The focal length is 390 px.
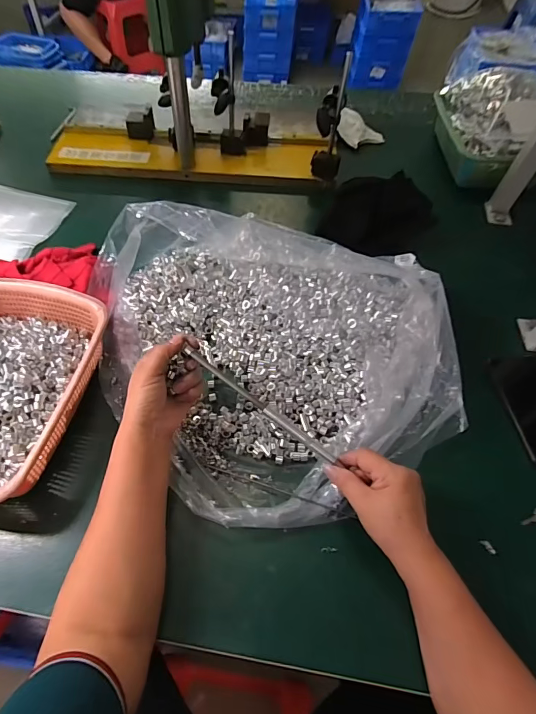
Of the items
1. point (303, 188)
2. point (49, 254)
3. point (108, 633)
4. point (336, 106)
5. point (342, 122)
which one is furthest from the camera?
point (342, 122)

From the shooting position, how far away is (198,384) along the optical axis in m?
0.450

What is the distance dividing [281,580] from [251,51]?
2702 mm

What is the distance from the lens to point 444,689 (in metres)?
0.343

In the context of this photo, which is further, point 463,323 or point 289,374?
point 463,323

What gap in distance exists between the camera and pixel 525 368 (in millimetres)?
616

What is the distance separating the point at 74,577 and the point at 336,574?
269mm

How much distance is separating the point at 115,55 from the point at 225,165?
2.089m

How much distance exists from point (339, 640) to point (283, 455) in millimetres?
199

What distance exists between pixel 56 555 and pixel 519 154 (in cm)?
91.0

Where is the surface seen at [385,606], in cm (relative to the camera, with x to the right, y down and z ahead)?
(11.9, 26.0, 39.9)

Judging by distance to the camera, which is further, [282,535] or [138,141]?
[138,141]

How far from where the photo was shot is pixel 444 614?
0.354 meters

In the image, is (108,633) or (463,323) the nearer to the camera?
(108,633)

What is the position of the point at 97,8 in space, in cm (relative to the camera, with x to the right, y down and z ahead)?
(-92.8, -184.8, 215.4)

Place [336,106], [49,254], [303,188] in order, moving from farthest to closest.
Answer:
[303,188] > [336,106] > [49,254]

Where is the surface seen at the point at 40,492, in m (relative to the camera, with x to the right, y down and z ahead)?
(-0.279, 0.169, 0.435)

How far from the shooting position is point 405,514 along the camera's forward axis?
0.380 metres

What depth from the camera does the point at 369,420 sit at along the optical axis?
51.0 cm

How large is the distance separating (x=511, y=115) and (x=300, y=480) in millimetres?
717

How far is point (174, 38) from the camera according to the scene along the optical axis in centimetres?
61.5

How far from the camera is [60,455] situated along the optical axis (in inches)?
18.02

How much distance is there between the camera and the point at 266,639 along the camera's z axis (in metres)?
0.369
